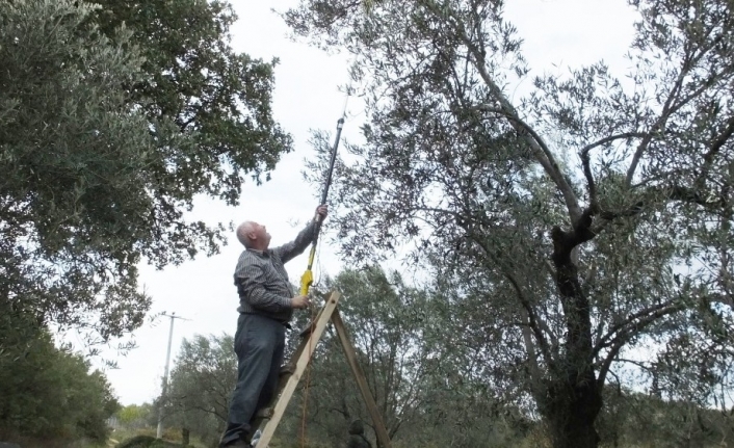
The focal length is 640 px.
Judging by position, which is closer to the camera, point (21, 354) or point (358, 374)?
point (358, 374)

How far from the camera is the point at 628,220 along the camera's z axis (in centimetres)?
636

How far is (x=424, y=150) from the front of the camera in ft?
25.6

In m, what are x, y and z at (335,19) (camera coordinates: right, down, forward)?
(-0.52, -3.35, 10.40)

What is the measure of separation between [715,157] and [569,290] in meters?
2.57

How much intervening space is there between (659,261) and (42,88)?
672cm

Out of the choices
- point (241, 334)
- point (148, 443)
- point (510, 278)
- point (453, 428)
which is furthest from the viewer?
point (148, 443)

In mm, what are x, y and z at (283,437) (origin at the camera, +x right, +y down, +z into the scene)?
(-4303, 10957, 32688)

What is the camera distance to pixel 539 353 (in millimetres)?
8242

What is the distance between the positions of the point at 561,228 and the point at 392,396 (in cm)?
1982

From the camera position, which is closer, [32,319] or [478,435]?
[32,319]

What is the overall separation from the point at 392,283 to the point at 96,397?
88.8 feet

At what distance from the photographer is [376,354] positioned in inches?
1062

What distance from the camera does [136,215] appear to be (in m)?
7.84

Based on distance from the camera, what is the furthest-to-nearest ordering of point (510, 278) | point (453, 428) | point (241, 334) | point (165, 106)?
point (165, 106) > point (453, 428) > point (510, 278) > point (241, 334)

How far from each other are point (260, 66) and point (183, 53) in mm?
1900

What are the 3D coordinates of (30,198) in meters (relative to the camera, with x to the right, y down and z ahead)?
(-3.93, -0.30, 7.43)

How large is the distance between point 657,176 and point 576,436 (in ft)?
13.0

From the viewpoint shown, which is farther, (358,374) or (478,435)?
(478,435)

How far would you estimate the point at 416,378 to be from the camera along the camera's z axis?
790 inches

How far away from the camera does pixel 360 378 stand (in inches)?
220

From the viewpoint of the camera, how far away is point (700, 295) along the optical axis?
17.2ft

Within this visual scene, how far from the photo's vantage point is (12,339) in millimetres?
8031
